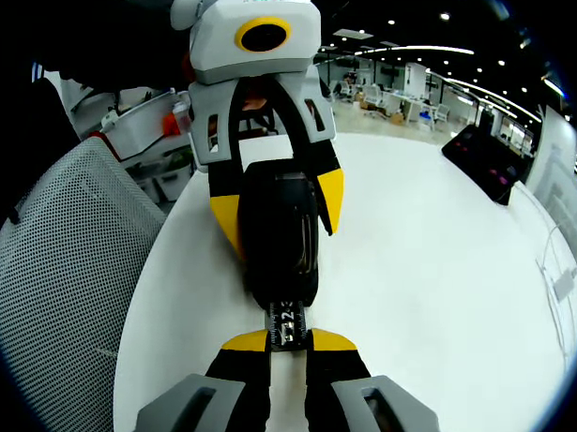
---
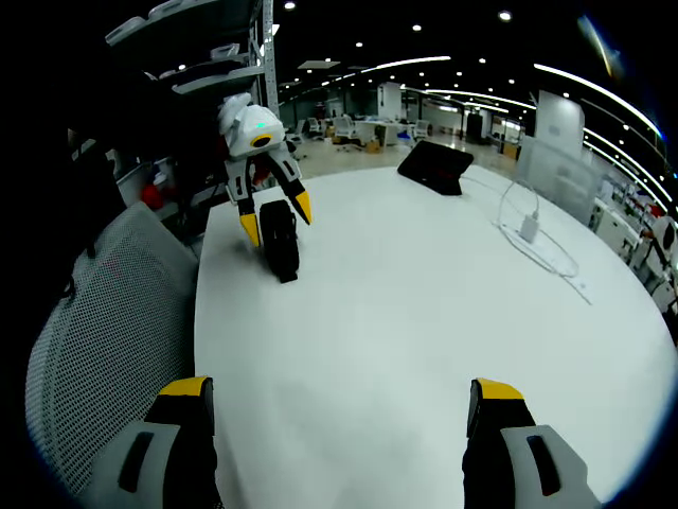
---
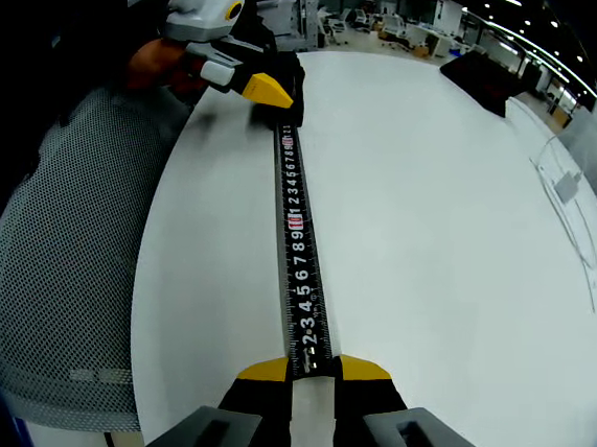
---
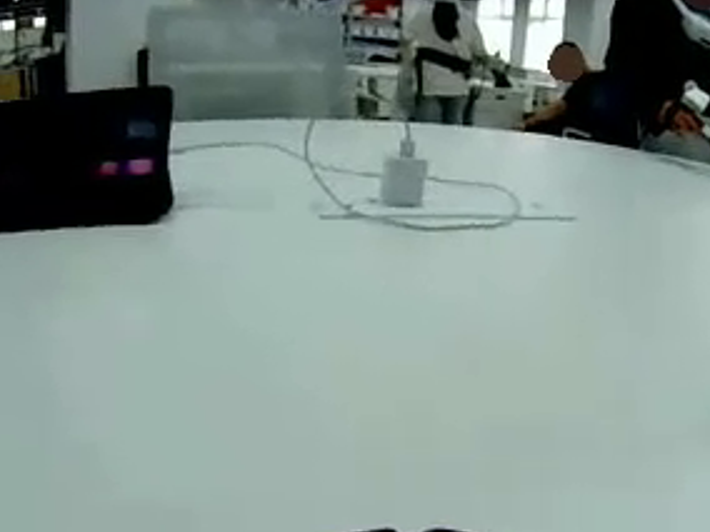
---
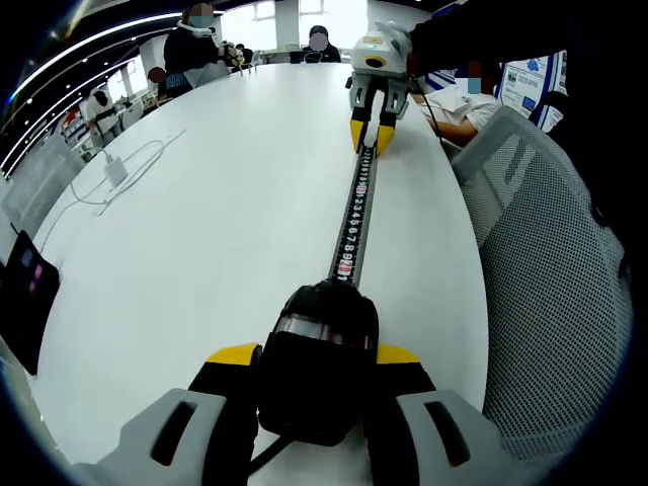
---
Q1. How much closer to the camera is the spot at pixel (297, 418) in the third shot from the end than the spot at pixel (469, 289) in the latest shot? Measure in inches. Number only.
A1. 3.0

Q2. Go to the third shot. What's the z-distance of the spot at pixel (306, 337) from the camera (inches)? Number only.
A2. 4.2

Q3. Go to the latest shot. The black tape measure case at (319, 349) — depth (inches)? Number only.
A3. 2.9

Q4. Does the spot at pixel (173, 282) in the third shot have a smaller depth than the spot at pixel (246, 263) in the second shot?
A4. yes

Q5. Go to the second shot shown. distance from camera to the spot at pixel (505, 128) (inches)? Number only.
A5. 138.7

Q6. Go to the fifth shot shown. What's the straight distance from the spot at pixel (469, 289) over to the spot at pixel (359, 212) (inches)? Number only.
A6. 5.6

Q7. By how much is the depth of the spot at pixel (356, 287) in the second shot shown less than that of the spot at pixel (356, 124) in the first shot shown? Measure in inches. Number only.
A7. 94.6

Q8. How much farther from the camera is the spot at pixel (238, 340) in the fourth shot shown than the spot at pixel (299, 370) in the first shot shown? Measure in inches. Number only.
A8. 8.1

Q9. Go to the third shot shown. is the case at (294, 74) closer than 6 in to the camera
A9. no

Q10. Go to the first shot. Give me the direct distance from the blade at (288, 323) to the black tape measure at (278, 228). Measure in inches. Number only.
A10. 2.4

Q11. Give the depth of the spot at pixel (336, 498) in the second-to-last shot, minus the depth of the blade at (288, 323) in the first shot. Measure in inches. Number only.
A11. 3.5

